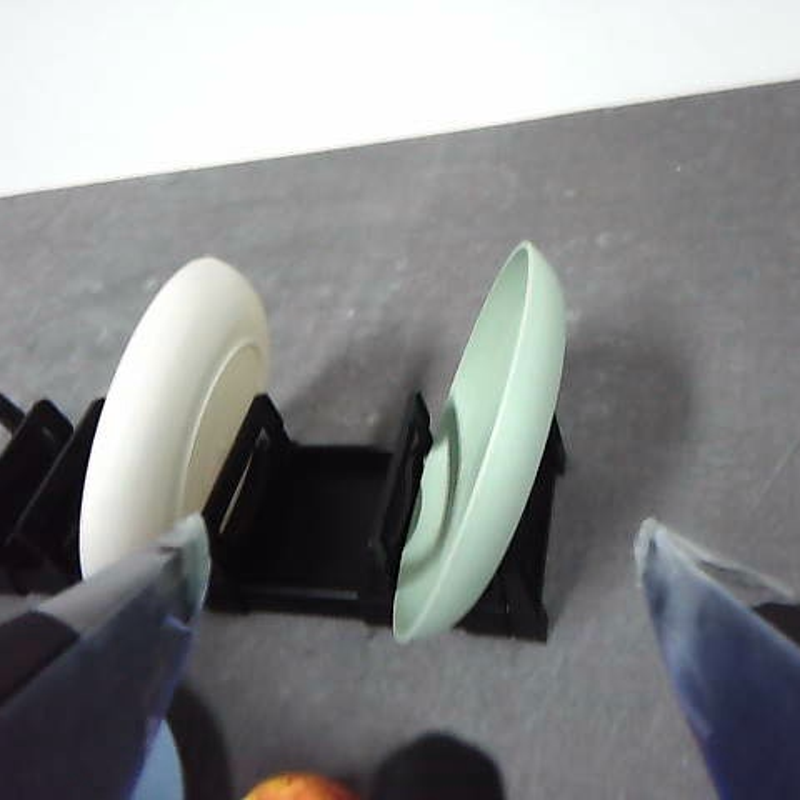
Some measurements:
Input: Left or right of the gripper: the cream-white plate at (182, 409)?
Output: The answer is left.
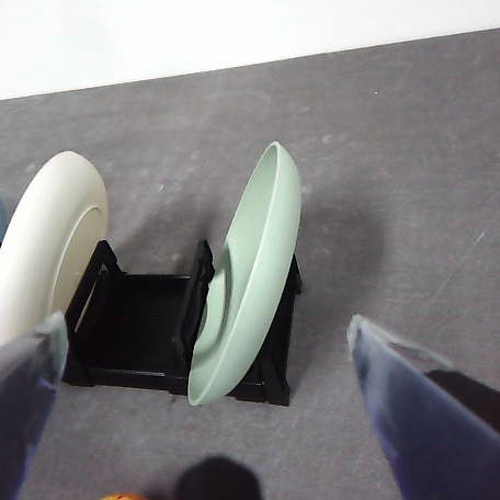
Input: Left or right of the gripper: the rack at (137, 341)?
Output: The answer is left.
